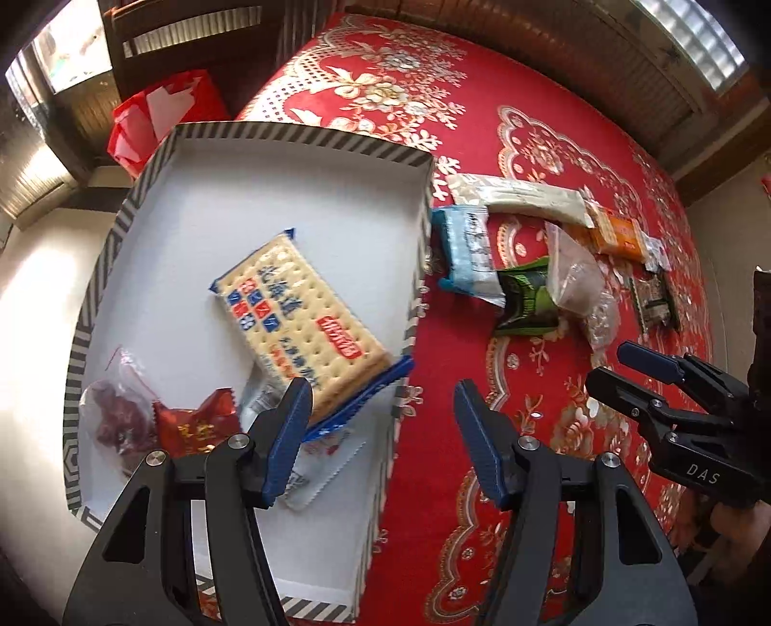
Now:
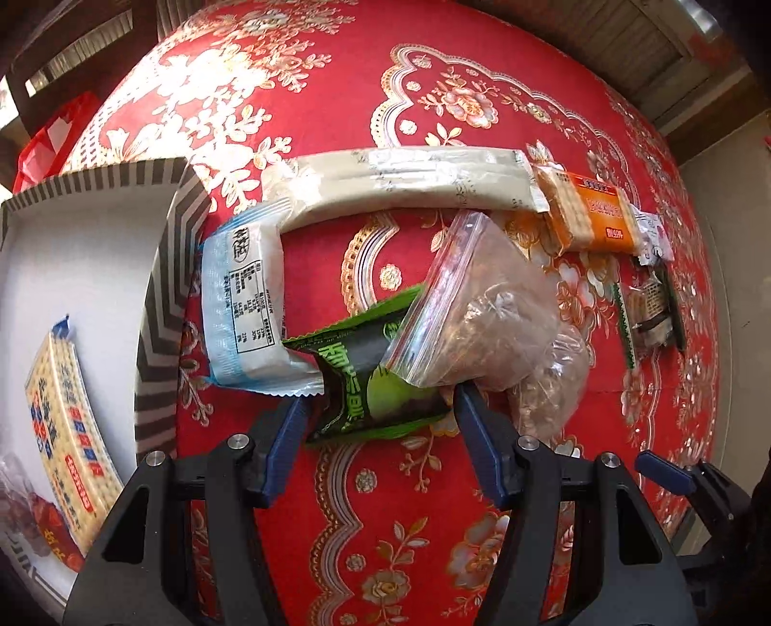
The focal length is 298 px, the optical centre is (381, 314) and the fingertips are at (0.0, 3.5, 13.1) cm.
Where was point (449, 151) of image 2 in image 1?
[543, 187]
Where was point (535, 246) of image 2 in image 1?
[585, 247]
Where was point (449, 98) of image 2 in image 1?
[536, 152]
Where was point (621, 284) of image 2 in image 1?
[634, 278]
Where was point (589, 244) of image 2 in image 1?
[614, 250]
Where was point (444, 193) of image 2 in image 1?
[546, 210]
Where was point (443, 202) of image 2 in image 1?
[543, 214]
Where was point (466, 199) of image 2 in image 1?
[555, 215]
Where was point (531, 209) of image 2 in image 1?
[584, 226]
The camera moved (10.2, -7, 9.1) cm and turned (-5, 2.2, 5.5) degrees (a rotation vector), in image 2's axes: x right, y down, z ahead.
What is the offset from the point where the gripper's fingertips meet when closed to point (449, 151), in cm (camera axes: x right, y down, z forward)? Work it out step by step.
Match in image 1: (543, 187)
Lens distortion: too large to triangulate
Depth ~ 14.3 cm
Right of the camera ~ 3.7 cm
Down from the camera ~ -8.9 cm
From the fingertips = (right, down, depth) - fingertips = (3.7, -8.9, 14.3) - (0.0, 3.5, 13.1) = (3.7, -12.4, 1.2) cm
Between the fingers? no
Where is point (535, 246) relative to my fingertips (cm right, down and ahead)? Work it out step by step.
Match in image 1: (585, 247)
Lens distortion: too large to triangulate
Depth ~ 16.5 cm
Right of the camera ~ 9.6 cm
Down from the camera ~ -4.3 cm
From the fingertips = (right, down, depth) - fingertips = (9.6, -4.3, 16.5) - (0.0, 3.5, 13.1) = (9.6, -7.8, 3.4) cm
Between the fingers? no
